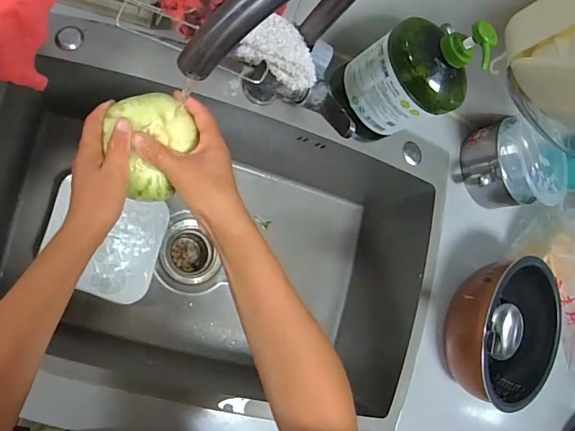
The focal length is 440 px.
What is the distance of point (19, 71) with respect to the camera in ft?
1.300

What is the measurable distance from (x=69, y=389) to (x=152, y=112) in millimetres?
326

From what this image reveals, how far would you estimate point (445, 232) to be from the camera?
0.669m

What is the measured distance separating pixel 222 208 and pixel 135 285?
0.322 meters

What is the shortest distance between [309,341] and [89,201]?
0.227 metres

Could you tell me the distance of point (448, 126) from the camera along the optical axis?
0.689 m

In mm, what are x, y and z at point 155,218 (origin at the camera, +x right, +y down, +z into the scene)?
(-202, 4, 659)

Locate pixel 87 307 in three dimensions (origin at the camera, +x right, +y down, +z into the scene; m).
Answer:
(-0.303, 0.141, 0.615)

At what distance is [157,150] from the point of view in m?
0.383

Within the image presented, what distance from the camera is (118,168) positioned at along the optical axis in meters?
0.368

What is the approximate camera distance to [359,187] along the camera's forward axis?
848mm

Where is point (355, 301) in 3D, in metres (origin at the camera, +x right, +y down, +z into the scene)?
(0.127, 0.149, 0.783)

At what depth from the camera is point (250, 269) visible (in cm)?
38.3

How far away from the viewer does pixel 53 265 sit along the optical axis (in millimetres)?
320

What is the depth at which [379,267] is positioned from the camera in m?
0.748

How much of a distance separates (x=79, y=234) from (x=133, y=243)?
0.314 metres
